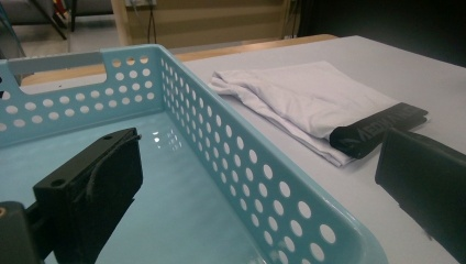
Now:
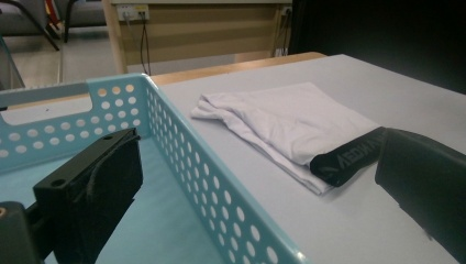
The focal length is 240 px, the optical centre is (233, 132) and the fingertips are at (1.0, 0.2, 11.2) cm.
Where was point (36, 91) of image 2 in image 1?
[50, 59]
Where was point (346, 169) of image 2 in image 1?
[368, 142]
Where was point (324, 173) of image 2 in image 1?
[345, 144]
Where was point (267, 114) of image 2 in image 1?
[282, 90]
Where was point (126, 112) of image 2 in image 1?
[140, 85]
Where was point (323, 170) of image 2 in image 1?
[344, 141]
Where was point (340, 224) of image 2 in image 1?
[362, 195]
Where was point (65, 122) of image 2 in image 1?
[80, 93]
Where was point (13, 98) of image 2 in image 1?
[28, 65]
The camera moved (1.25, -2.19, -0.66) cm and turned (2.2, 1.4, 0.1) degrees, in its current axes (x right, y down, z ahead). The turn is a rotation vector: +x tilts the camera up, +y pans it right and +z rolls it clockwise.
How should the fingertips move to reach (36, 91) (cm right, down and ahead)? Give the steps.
In image 1: (50, 59)
Lens distortion: small
With the camera's turn undone = (50, 59) rotated by (-2.2, -1.4, -0.1) degrees = (43, 68)
Disparity in y = 68 - 91 = -23 px
Pixels from centre = 68 - 132 = -64 px
Depth = (focal length · move down - pixels from centre · move ahead) / disparity = (240 · (-2.19) - (-64) · (-0.66)) / (-23) = (-525.6 - 42.24) / (-23) = -567.84 / (-23) = 24.7 cm
Right of the camera ≈ -20.5 cm
Down from the camera ≈ -4.2 cm
Offset = (right, down, depth) - fingertips = (-20.5, -4.2, 24.7) - (1.0, 0.2, 11.2) = (-21.5, -4.4, 13.5) cm
Between the fingers? no
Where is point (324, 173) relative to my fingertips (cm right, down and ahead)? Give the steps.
In image 1: (345, 144)
Lens distortion: small
With the camera's turn undone = (345, 144) rotated by (-2.2, -1.4, -0.1) degrees = (338, 153)
Disparity in y = 153 - 173 = -20 px
Pixels from centre = 153 - 132 = 21 px
Depth = (focal length · move down - pixels from centre · move ahead) / disparity = (240 · (-2.19) - 21 · (-0.66)) / (-20) = (-525.6 - (-13.86)) / (-20) = -511.74 / (-20) = 25.6 cm
Right of the camera = (x - centre x) · depth / focal length = (324 - 233) · 25.6 / 240 = 9.7 cm
Down from the camera = (y - centre y) · depth / focal length = (173 - 132) · 25.6 / 240 = 4.4 cm
Offset = (right, down, depth) - fingertips = (9.7, 4.4, 25.6) - (1.0, 0.2, 11.2) = (8.7, 4.2, 14.4) cm
Between the fingers? no
